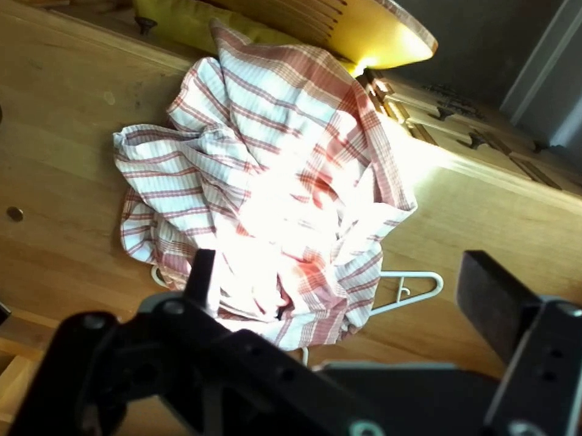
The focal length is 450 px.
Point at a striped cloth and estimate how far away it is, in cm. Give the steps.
Location: (266, 184)
Edge pixels: (170, 106), (378, 276)
Size in the image = sqrt((378 - 170)**2 + (276 - 106)**2) = 269 px
Actual size ~ 35.6 cm
Depth = focal length * actual size / size in the image = 450 * 35.6 / 269 = 59.6 cm
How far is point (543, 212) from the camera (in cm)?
56.5
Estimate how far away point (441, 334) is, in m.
0.67
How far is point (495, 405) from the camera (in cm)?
7.5
